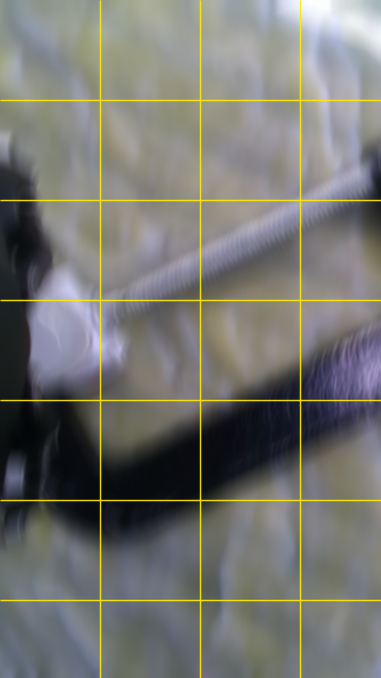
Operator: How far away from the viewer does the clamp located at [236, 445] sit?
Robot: It's roughly 32.0 cm from the lens.
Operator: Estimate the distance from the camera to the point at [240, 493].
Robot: The depth is 33.2 cm.
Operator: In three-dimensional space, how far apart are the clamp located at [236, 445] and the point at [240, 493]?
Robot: About 3.3 cm, straight-line.
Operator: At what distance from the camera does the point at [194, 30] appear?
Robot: Roughly 33.9 cm.
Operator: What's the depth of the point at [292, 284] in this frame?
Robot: The camera is 33.0 cm from the point at [292, 284].
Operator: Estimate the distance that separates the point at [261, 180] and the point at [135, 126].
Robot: Straight line: 8.3 cm.
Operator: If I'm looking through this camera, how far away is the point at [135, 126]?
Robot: Roughly 34.2 cm from the viewpoint.
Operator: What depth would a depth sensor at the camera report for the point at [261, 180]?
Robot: Close to 33.3 cm.
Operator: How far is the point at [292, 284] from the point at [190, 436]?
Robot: ~10.7 cm
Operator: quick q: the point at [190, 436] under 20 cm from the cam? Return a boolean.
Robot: False
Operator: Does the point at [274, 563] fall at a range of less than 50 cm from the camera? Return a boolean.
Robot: True
